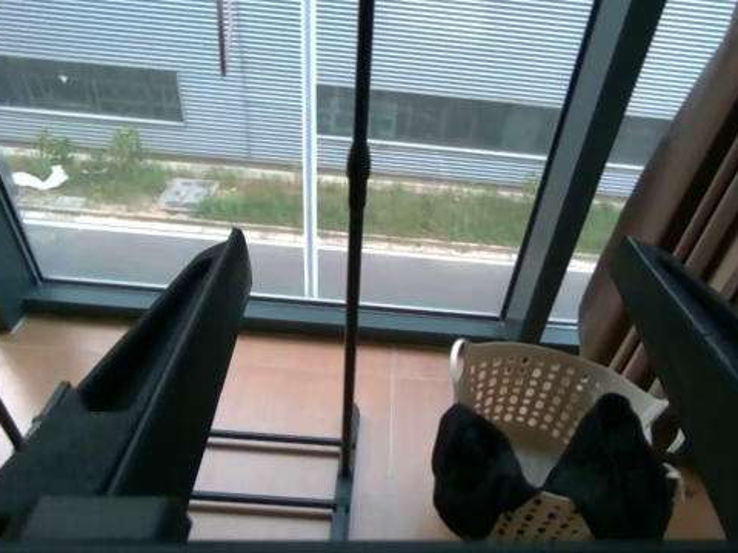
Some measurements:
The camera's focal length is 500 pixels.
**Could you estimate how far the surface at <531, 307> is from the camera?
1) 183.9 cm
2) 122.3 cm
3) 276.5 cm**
2

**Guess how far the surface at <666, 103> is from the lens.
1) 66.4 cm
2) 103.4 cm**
2

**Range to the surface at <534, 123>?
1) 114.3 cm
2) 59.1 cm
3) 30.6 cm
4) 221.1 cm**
1

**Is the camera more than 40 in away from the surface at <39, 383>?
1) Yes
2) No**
1

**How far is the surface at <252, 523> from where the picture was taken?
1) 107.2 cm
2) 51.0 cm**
1

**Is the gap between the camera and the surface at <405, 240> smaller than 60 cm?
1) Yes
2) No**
2

